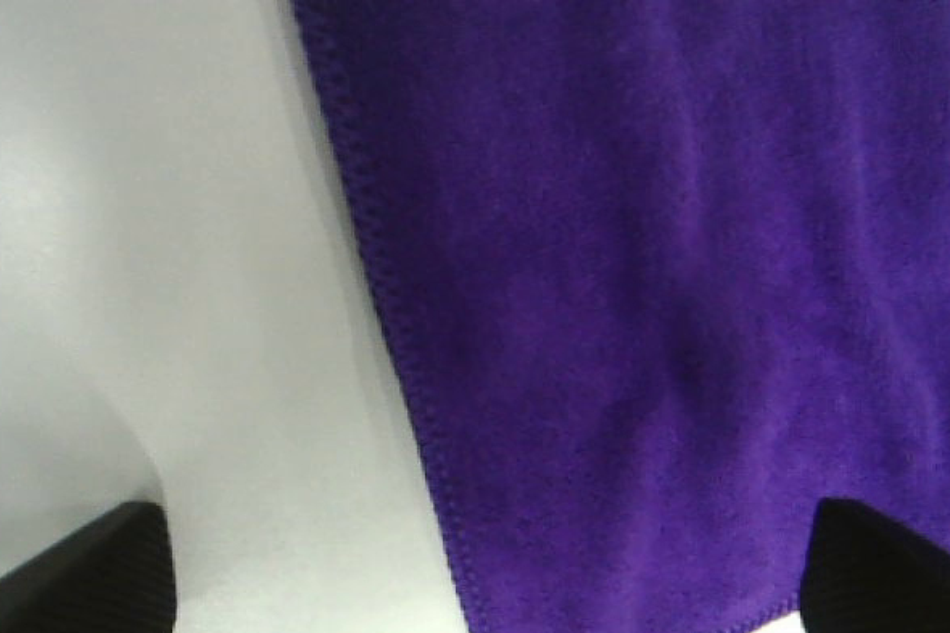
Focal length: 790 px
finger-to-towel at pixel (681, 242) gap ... 2.4 inches.
